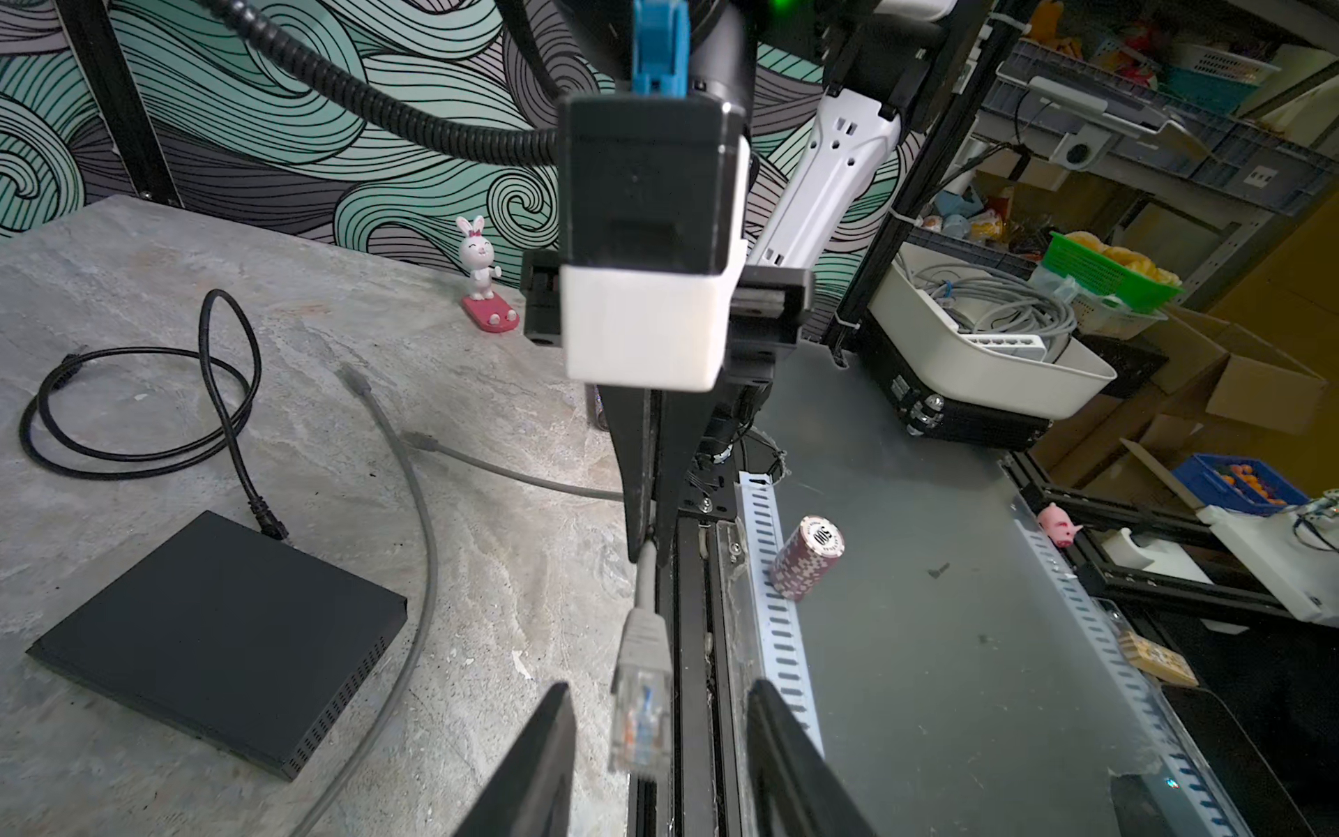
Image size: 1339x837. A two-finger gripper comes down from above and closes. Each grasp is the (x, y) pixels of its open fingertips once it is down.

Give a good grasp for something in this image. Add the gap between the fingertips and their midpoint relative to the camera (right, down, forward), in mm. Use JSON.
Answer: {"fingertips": [[778, 533], [835, 583]], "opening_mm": 61, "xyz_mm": [129, 105, 415]}

